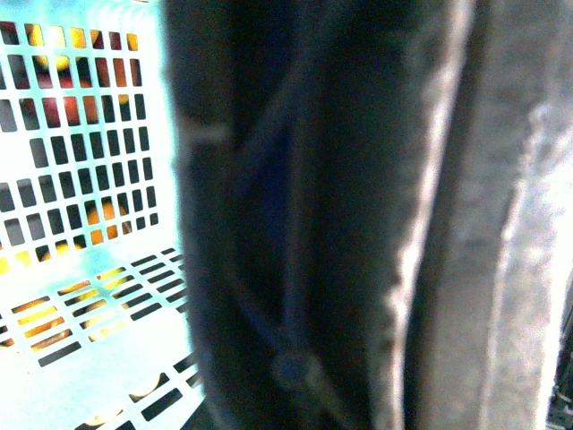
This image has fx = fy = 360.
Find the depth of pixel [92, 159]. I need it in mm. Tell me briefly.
Close to 278 mm.
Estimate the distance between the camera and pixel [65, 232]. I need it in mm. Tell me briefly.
About 279 mm.
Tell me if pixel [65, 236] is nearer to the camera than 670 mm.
Yep
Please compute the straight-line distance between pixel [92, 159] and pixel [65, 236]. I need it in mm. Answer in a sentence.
I'd say 64 mm.
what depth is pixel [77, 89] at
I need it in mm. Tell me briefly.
257 mm, roughly.
